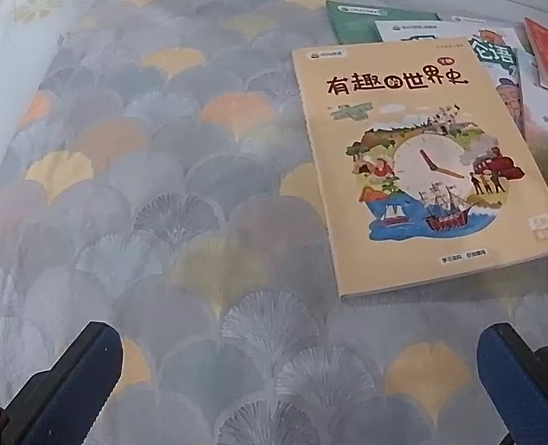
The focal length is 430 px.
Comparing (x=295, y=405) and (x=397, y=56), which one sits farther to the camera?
(x=397, y=56)

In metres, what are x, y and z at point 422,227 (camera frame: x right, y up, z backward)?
(0.095, -0.003, -0.262)

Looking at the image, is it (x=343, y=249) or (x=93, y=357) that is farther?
(x=343, y=249)

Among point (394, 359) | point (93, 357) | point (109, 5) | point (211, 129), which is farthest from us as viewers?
point (109, 5)

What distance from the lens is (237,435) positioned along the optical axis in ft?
0.684

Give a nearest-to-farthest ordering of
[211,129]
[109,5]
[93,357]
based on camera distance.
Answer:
1. [93,357]
2. [211,129]
3. [109,5]

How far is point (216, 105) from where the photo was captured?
1.058 feet

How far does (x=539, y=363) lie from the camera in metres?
0.079

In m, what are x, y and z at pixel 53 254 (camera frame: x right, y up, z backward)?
(-0.144, -0.022, -0.251)

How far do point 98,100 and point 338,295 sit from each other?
242 mm

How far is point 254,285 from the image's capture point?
252 mm

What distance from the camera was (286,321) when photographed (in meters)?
0.243

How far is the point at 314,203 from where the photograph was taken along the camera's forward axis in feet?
0.929

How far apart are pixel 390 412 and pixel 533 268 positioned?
0.151 meters

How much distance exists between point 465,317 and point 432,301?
2.5cm

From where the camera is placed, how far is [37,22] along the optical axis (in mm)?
388

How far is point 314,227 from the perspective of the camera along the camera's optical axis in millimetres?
274

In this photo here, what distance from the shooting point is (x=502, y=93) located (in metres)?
0.329

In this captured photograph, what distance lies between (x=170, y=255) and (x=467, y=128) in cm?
23.3

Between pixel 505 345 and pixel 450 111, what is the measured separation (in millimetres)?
258

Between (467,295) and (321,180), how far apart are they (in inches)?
4.92

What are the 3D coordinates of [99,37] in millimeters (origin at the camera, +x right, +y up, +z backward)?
(-174, 179, -366)
